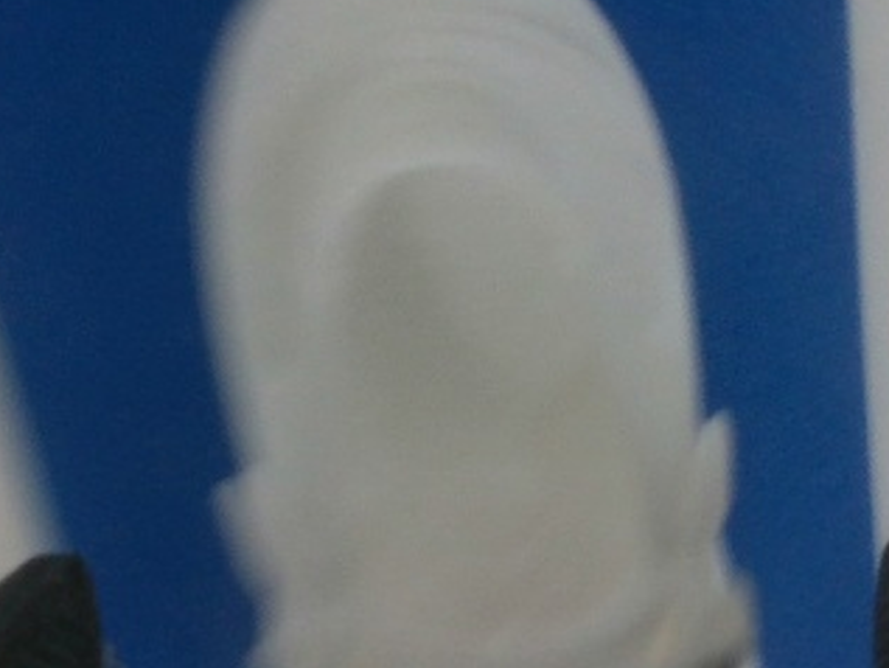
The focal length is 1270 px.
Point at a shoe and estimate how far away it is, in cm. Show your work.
Location: (455, 383)
Edge pixels: (230, 416), (698, 354)
Apparent size = sqrt((698 - 230)^2 + (416 - 354)^2) = 472 px
Actual size: about 5.8 cm
Distance from the camera = focal length * actual size / apparent size = 1270 * 5.8 / 472 = 15.6 cm
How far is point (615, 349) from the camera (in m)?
0.153
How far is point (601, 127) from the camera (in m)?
0.147
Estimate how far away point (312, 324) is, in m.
0.152
